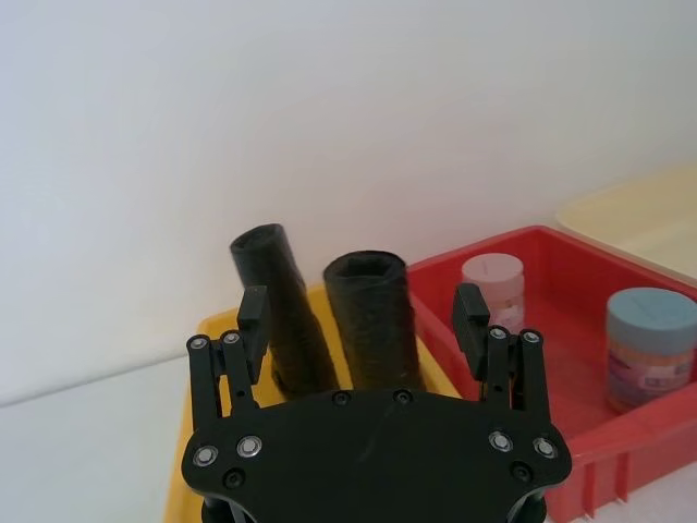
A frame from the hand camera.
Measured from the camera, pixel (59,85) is thirty-five centimetres away.
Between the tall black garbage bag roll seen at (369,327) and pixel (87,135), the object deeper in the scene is pixel (87,135).
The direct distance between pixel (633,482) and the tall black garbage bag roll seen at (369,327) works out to twenty centimetres.
